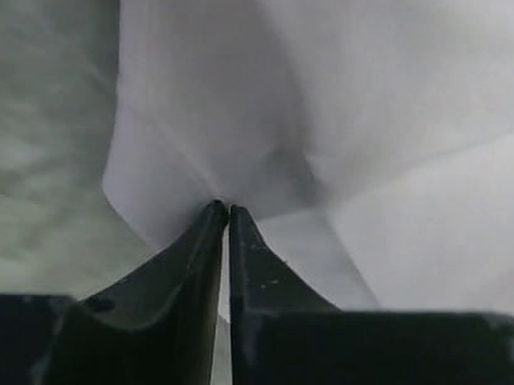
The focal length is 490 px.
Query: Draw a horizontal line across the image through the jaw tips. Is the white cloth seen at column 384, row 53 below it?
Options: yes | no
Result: no
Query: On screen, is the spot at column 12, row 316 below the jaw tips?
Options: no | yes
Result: yes
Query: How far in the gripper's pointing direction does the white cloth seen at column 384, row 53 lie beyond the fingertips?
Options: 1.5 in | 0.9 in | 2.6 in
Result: 0.9 in
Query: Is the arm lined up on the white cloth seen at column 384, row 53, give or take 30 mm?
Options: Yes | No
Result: No
